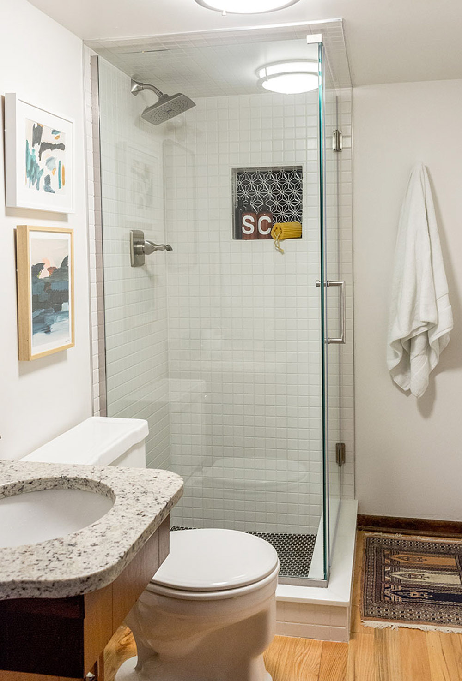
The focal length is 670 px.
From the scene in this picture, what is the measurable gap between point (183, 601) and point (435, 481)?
1.87 metres

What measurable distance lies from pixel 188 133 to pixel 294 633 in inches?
73.3

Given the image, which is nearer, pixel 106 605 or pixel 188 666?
pixel 106 605

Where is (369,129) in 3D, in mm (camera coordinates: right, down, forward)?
(661, -1010, 3193)

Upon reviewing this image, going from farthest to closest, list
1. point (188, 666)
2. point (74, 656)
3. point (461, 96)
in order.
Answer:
point (461, 96) > point (188, 666) > point (74, 656)

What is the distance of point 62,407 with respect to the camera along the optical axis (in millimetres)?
2363

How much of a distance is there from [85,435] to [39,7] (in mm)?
1404

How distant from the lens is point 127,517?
130cm

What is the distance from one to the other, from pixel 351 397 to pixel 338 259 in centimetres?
70

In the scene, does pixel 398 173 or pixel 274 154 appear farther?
pixel 398 173

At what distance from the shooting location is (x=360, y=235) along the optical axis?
3270mm

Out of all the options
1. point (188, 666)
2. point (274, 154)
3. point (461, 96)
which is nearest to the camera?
point (188, 666)

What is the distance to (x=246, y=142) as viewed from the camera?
7.90 feet

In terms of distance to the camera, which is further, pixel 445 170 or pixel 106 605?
pixel 445 170

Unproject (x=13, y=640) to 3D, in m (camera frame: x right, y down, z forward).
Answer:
(-0.38, 0.52, 1.16)

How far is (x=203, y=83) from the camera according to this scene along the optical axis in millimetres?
2420

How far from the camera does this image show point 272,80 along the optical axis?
2340 millimetres

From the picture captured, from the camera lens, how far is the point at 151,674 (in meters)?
2.03

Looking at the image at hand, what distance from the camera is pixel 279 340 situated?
2479 millimetres

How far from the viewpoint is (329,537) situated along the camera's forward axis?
258 cm

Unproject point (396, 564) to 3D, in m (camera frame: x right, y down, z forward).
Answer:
(0.74, 1.00, 2.99)

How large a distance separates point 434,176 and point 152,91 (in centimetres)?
143

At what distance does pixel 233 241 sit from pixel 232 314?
0.89 feet
